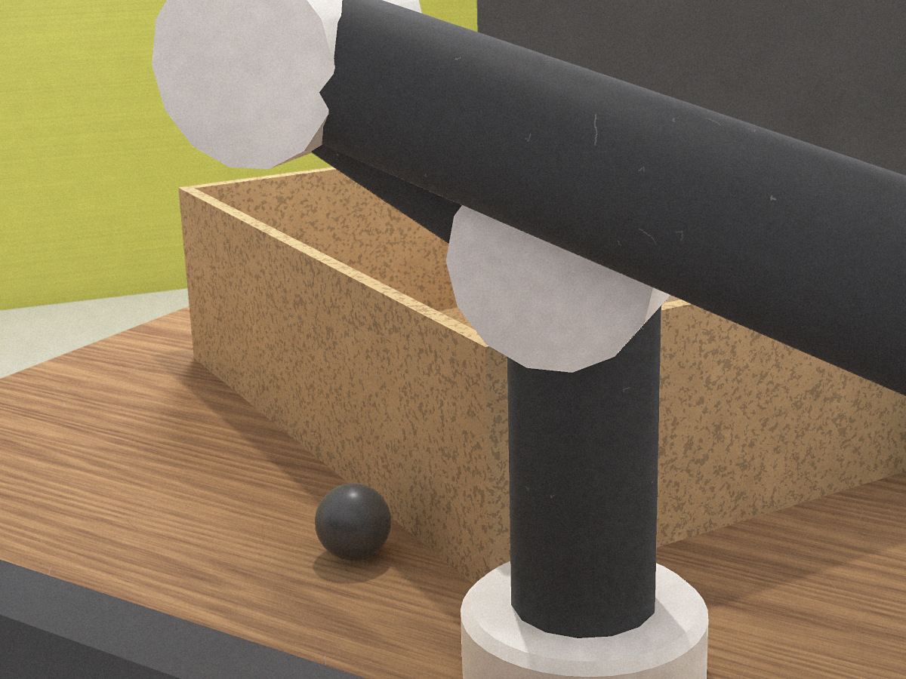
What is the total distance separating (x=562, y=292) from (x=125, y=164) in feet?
10.847

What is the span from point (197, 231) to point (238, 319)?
0.078 meters

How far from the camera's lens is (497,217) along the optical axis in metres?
0.458

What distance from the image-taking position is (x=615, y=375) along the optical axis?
493mm

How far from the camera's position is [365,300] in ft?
2.260

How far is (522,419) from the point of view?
1.676 ft

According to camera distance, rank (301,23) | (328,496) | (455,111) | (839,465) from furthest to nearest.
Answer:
(839,465) > (328,496) > (301,23) > (455,111)

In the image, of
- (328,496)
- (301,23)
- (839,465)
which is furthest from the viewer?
(839,465)

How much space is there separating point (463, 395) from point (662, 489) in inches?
4.56

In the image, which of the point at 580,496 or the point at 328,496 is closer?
the point at 580,496

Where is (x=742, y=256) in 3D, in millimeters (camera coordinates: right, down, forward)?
(81, -23, 389)

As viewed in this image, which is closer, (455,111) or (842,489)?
(455,111)

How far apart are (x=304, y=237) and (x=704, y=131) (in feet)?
1.926

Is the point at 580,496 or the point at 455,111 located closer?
the point at 455,111

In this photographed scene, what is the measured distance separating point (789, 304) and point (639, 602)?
7.15 inches

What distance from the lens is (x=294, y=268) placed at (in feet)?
2.509

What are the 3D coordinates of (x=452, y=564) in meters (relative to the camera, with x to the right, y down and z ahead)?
(0.000, 0.107, 0.656)

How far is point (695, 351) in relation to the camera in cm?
64.9

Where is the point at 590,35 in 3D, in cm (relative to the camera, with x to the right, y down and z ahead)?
(13.3, -29.5, 134.5)

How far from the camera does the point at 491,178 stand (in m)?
0.444

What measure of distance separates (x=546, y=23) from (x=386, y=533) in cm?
82.4

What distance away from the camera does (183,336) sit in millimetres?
1007

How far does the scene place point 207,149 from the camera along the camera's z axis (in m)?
0.509
